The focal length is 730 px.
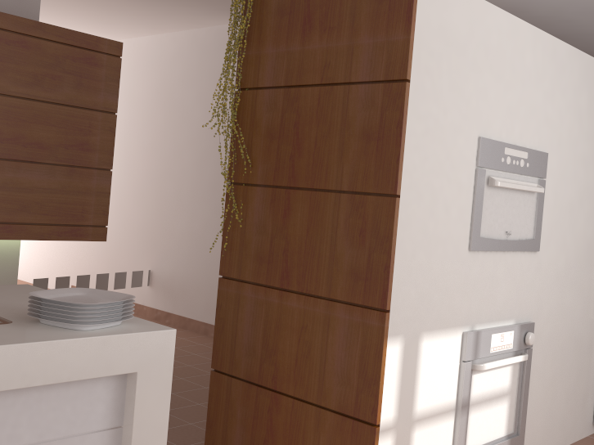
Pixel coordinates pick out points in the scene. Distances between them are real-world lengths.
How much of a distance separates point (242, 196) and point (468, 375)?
117cm

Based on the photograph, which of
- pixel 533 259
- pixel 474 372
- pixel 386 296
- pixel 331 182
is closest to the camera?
pixel 386 296

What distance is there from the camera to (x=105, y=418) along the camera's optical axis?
182cm

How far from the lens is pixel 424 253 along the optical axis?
264 cm

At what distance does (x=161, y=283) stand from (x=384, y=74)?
4.16 meters

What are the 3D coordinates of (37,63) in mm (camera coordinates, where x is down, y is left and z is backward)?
(-871, 1419, -4012)

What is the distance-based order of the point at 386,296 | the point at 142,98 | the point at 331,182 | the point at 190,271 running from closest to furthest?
the point at 386,296 → the point at 331,182 → the point at 190,271 → the point at 142,98

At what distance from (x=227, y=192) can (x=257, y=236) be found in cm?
23

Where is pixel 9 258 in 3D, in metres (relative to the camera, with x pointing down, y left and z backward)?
(0.21, 1.70, -4.39)

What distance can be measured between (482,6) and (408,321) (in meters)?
1.26

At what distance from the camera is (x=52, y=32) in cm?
406

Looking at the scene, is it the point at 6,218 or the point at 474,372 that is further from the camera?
the point at 6,218

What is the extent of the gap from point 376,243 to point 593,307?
1.89 meters

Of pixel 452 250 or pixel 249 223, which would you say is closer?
pixel 452 250

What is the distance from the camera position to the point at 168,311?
245 inches

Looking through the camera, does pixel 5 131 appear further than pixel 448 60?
Yes

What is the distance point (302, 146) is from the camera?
9.22 feet

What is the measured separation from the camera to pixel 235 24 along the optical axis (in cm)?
302

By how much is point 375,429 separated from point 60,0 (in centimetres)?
439

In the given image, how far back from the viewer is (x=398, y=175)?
8.16 ft

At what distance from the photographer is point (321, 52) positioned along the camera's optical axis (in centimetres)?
276

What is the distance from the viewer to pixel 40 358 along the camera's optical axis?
164 centimetres

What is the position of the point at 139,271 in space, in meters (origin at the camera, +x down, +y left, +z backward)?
(0.42, 1.35, -6.28)
